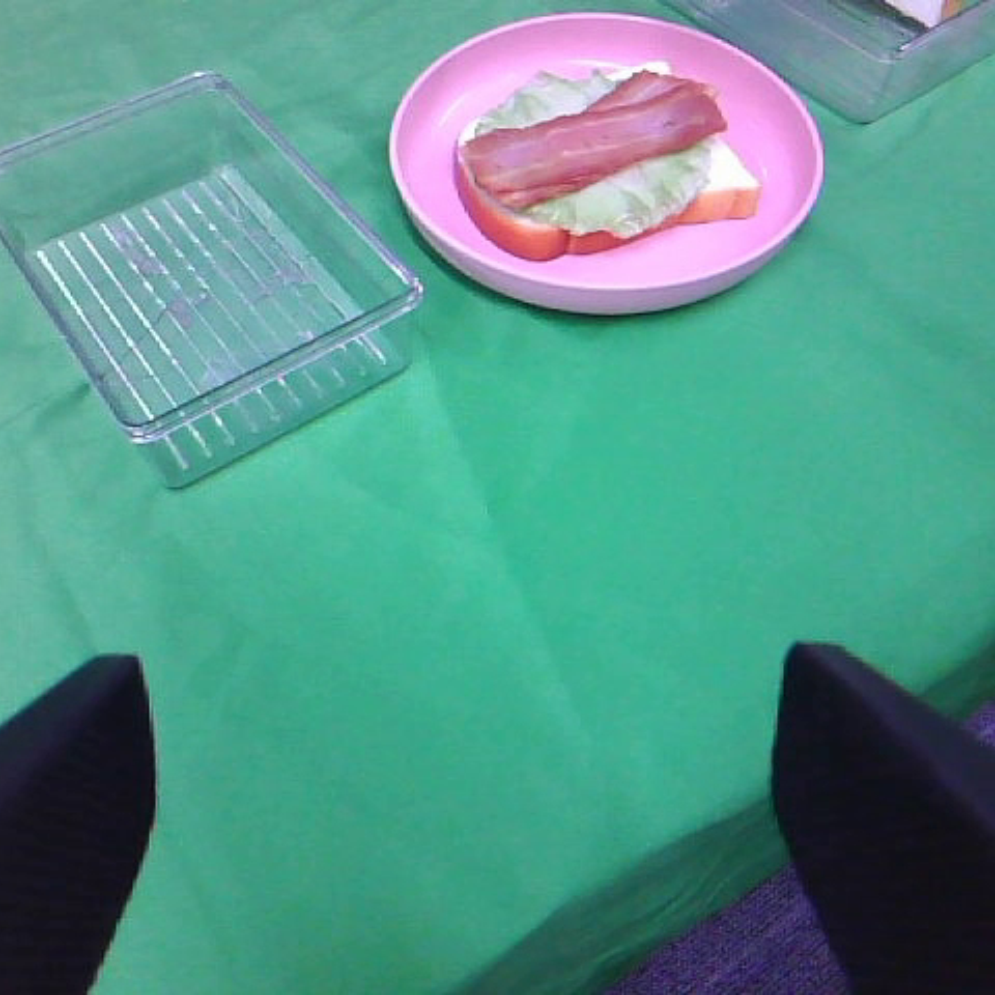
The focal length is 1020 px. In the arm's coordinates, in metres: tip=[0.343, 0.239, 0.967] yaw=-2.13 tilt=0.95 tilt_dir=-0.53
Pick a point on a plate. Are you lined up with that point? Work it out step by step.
Plate: pixel (683, 264)
Spot straight below the gripper: (461, 982)
Error right in the image ~ 0.104 m
Error up in the image ~ 0.307 m
Image right, in the arm's axes = (cos(yaw), sin(yaw)) = (cos(-2.13), sin(-2.13)) = (-0.531, -0.848)
Image up, in the arm's axes = (-sin(yaw), cos(yaw)) = (0.848, -0.531)
Move = error right * image right + error up * image up = 0.104 * (-0.531, -0.848) + 0.307 * (0.848, -0.531) = (0.205, -0.251) m
New position = tip + move = (0.343, 0.239) + (0.205, -0.251) = (0.548, -0.012) m
Distance to move = sqrt(0.205**2 + (-0.251)**2) = 0.324 m
Lined up (within 0.02 m)? 0.324 >= 0.02, so no
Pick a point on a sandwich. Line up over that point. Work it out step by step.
Sandwich: pixel (591, 164)
Spot straight below the gripper: (461, 982)
Error right in the image ~ 0.061 m
Error up in the image ~ 0.348 m
Image right, in the arm's axes = (cos(yaw), sin(yaw)) = (cos(-2.13), sin(-2.13)) = (-0.531, -0.848)
Image up, in the arm's axes = (-sin(yaw), cos(yaw)) = (0.848, -0.531)
Move = error right * image right + error up * image up = 0.061 * (-0.531, -0.848) + 0.348 * (0.848, -0.531) = (0.263, -0.237) m
New position = tip + move = (0.343, 0.239) + (0.263, -0.237) = (0.606, 0.002) m
Distance to move = sqrt(0.263**2 + (-0.237)**2) = 0.354 m
Lined up before moving (within 0.02 m)? 0.354 >= 0.02, so no
